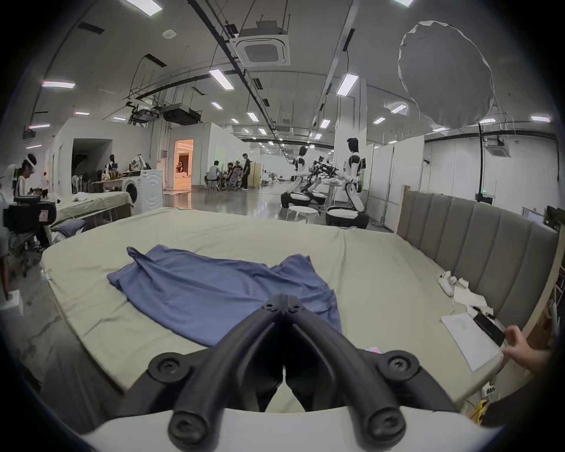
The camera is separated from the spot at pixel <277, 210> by 3.96m.
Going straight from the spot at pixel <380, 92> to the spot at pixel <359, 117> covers 1.99m.
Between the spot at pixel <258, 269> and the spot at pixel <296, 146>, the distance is 8.19m.
